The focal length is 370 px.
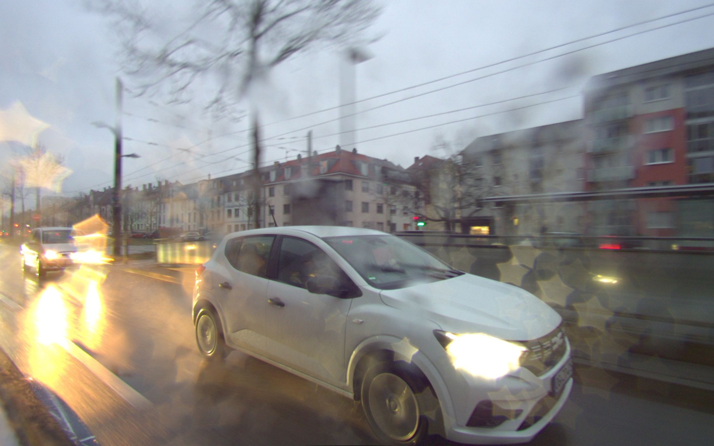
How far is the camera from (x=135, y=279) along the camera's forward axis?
36.6 ft

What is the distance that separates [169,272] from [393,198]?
1012 inches

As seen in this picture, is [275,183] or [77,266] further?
[275,183]

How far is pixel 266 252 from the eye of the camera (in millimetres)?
3818

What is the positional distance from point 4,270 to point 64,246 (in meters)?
3.60

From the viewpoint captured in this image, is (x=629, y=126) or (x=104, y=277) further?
(x=629, y=126)

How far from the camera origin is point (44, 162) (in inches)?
1386

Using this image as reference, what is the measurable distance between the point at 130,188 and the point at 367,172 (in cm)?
4572

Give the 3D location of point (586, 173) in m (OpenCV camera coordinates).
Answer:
(21.90, -4.38, 34.53)

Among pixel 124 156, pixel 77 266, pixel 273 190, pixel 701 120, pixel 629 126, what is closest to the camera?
pixel 77 266

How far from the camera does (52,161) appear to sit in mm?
35741

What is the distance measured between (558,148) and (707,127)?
40.8 feet

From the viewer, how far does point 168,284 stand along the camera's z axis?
10.1 metres

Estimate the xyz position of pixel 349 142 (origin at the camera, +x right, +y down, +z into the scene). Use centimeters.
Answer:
(-4, -150, 722)

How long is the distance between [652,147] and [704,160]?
6.79 metres

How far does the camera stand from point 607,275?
4.12 meters

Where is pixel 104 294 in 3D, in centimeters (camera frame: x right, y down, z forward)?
(-567, 162, 851)

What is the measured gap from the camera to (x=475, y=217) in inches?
1699

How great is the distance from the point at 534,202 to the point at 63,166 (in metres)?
42.8

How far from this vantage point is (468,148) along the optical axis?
18.8 m

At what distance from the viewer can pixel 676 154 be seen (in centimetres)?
3029

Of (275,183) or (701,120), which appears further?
(275,183)

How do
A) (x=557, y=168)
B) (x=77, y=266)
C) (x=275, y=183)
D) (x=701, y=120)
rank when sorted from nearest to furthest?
1. (x=77, y=266)
2. (x=701, y=120)
3. (x=557, y=168)
4. (x=275, y=183)
